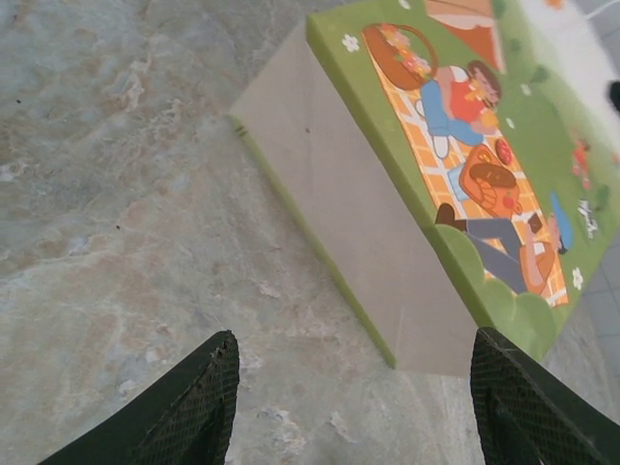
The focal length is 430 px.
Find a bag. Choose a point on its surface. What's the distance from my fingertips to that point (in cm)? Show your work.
Where the fingertips would meet: at (355, 351), depth ≈ 9.6 cm
Bag: at (447, 147), depth ≈ 21.8 cm
Ahead = object depth - fingertip depth = 21.8 - 9.6 = 12.2 cm
Right of the fingertips ≈ 4.8 cm
Down from the fingertips ≈ -6.2 cm
Total distance = √(ahead² + right² + down²) = √(12.2² + 4.8² + (-6.2)²) = 14.5 cm
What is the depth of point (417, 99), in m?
0.21
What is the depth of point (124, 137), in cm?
22.5
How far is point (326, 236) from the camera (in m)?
0.27
